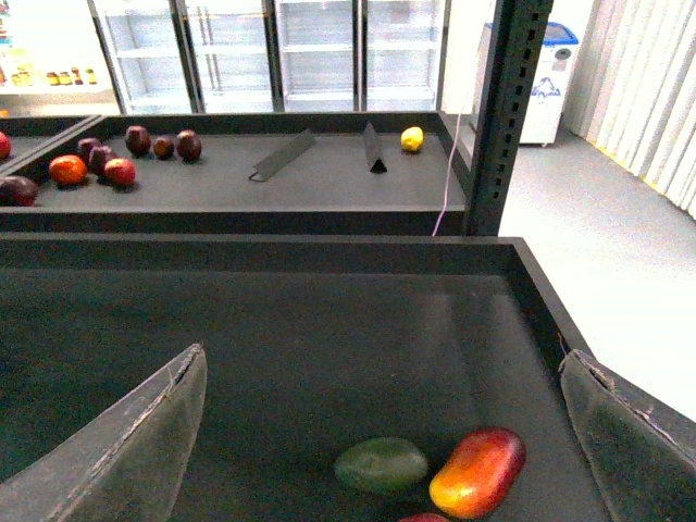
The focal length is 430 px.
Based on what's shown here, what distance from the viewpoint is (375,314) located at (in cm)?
72.5

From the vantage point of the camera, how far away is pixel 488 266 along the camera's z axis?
805mm

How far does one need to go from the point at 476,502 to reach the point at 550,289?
0.372 meters

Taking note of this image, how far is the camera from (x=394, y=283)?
79.7 centimetres

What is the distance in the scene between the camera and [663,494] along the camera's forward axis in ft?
0.236

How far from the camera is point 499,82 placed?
666mm

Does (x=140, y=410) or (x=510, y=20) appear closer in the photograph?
(x=140, y=410)

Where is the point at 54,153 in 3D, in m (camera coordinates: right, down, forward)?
(-0.846, -0.324, 1.236)

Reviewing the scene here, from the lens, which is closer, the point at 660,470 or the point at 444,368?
the point at 660,470

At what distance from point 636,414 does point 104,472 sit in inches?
3.50

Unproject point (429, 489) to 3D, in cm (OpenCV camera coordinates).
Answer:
(8.7, 24.2, 46.6)

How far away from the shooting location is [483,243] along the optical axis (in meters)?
0.786

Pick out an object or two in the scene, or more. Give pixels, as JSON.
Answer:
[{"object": "apple", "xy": [424, 518]}]

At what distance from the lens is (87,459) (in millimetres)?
65

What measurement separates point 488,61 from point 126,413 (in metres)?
0.737

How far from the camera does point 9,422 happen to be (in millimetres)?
552

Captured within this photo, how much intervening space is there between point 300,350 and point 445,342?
8.77 inches

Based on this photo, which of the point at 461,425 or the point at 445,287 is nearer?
the point at 461,425
